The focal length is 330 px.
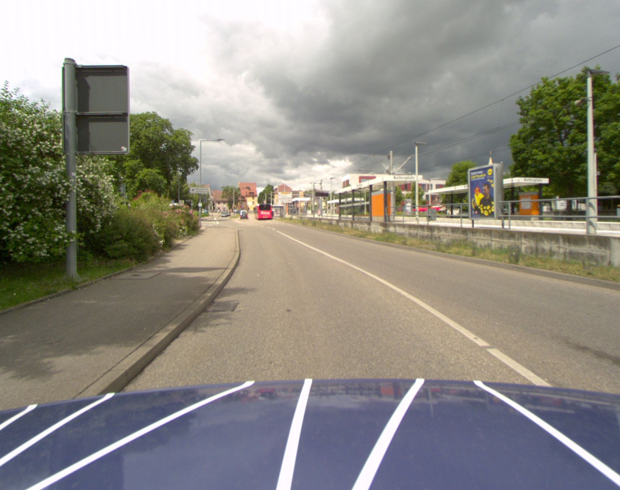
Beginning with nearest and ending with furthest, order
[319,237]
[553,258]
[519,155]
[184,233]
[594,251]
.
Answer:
1. [594,251]
2. [553,258]
3. [184,233]
4. [319,237]
5. [519,155]

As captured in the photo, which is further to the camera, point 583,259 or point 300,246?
point 300,246

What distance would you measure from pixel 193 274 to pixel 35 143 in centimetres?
463

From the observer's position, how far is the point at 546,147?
2735 centimetres

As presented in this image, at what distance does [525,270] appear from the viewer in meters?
8.10

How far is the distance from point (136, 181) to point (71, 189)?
52512 mm

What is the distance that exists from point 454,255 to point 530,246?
2.09 m

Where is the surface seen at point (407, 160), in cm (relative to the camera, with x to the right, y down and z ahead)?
(935, -812, 3101)

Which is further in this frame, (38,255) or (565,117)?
(565,117)

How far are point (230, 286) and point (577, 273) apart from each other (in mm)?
7935

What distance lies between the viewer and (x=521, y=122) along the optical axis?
98.1ft

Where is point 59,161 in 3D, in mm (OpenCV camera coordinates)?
(-5809, -1935, 7480)

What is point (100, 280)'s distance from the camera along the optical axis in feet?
24.6

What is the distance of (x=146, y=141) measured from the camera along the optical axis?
51.1 metres

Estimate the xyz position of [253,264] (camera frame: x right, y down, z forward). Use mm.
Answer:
(-1914, 631, 11152)

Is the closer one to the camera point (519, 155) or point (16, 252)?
point (16, 252)

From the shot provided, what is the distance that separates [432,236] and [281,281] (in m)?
8.76

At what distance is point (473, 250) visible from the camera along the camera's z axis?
11.5 m

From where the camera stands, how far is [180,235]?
17.3 meters

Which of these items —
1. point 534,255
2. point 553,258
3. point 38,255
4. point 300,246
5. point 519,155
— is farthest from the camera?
point 519,155

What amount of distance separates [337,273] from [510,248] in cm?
553

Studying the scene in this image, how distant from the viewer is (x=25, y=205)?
6.57 meters

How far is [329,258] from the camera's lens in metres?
11.9
